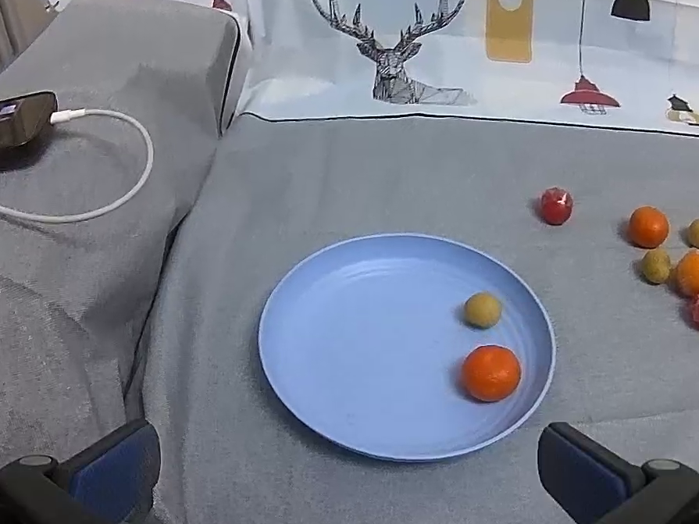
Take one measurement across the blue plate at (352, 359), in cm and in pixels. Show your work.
Physical size ≈ 19.7 cm
Edge pixels: (258, 347), (554, 347)
Size in the image = 554 - 258 = 296 px
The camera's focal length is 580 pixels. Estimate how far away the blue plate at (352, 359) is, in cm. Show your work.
Distance from the camera = focal length * physical size / size in the image = 580 * 19.7 / 296 = 38.6 cm
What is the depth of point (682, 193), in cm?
53.9
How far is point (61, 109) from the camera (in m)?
0.34
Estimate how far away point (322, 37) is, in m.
0.68
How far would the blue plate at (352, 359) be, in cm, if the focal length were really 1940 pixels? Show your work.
Distance from the camera = focal length * physical size / size in the image = 1940 * 19.7 / 296 = 129.1 cm
